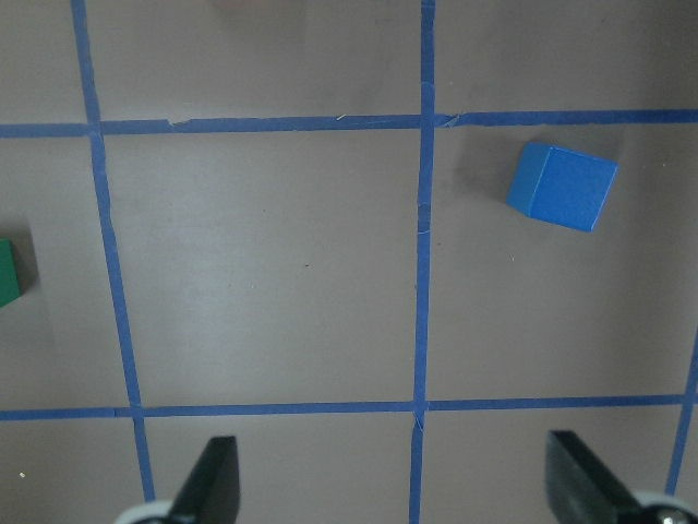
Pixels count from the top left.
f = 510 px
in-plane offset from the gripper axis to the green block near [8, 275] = 0.279 meters left / 0.021 meters up.
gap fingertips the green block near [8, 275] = 0.366 meters.
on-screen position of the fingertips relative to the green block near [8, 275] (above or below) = Below.
